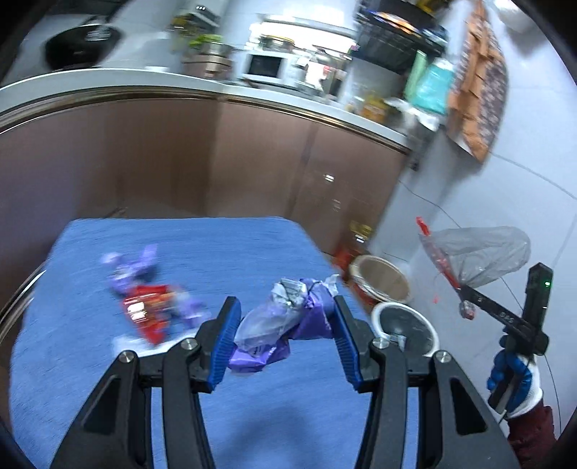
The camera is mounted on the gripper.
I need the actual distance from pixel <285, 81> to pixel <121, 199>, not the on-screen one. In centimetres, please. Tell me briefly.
In the real scene, pixel <285, 81> and pixel <121, 199> are separated by 122.4 cm, point to point.
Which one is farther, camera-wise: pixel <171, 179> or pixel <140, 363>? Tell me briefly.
Out of pixel <171, 179> and pixel <140, 363>, the one further from the camera is pixel <171, 179>.
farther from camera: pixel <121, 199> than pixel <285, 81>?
nope
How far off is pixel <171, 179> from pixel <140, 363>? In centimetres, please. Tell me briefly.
Between pixel <140, 363> and pixel <171, 179>, the distance is 81.3 cm.
